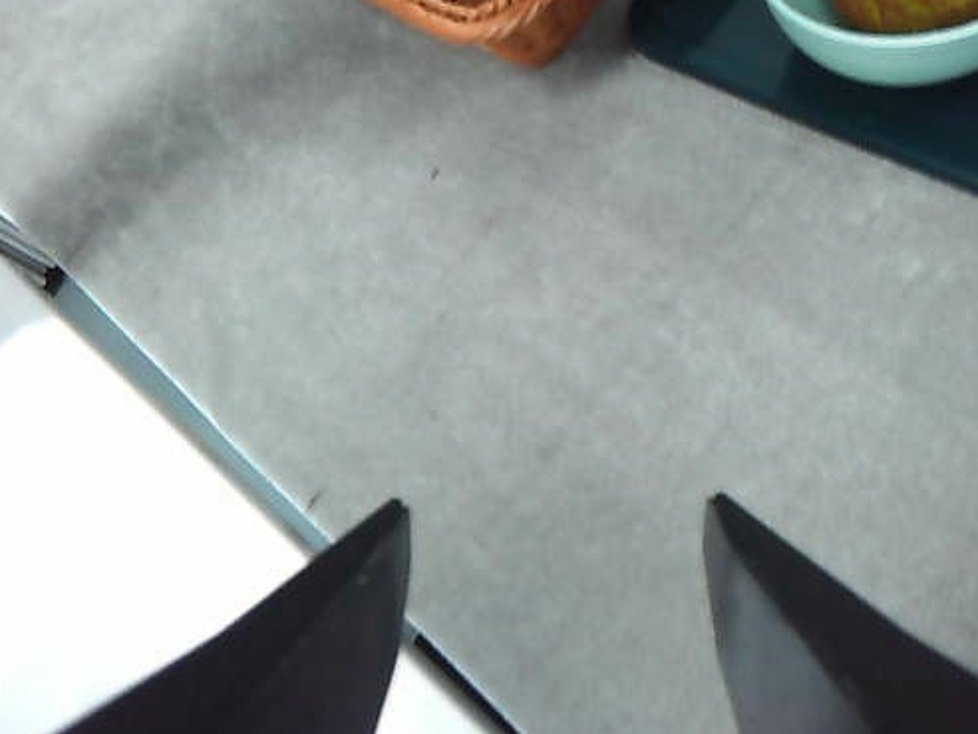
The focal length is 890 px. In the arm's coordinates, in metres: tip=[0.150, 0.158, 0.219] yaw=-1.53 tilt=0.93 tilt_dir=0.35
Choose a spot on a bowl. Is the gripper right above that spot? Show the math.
Bowl: at (935, 54)
Where the gripper would land: (785, 686)
Offset right in the picture ≈ 0.081 m
Offset up in the picture ≈ 0.190 m
Picture right, in the arm's axes = (cos(yaw), sin(yaw)) = (cos(-1.53), sin(-1.53)) = (0.041, -0.999)
Picture up, in the arm's axes = (-sin(yaw), cos(yaw)) = (0.999, 0.041)
Move = offset right × picture right + offset up × picture up = 0.081 × (0.041, -0.999) + 0.190 × (0.999, 0.041) = (0.193, -0.073) m
New position = tip + move = (0.150, 0.158) + (0.193, -0.073) = (0.343, 0.085) m
Length of the move = √(0.193² + (-0.073)²) = 0.206 m
Lined up (within 0.02 m)? 0.206 ≥ 0.02, so no
